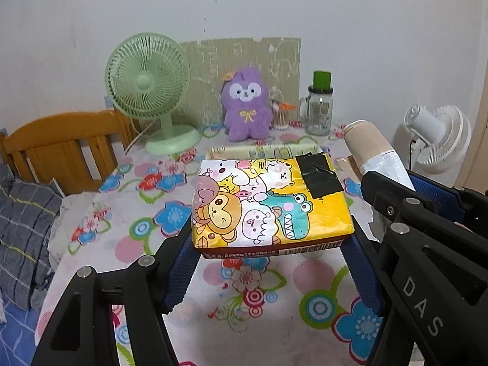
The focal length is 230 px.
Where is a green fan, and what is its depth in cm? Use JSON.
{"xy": [147, 73], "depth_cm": 43.0}
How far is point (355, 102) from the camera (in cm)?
79.4
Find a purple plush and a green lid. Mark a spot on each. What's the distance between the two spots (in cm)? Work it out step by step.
Purple plush: pixel (245, 95), depth ≈ 62.6 cm
Green lid: pixel (322, 79), depth ≈ 60.2 cm
Offset in the image plane ≈ 21.7 cm
Depth offset = 62.6 - 60.2 = 2.4 cm
Straight-line distance = sqrt(offset in the image plane^2 + depth offset^2) = sqrt(21.7^2 + 2.4^2) = 21.8 cm
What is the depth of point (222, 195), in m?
0.106
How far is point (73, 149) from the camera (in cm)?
65.5
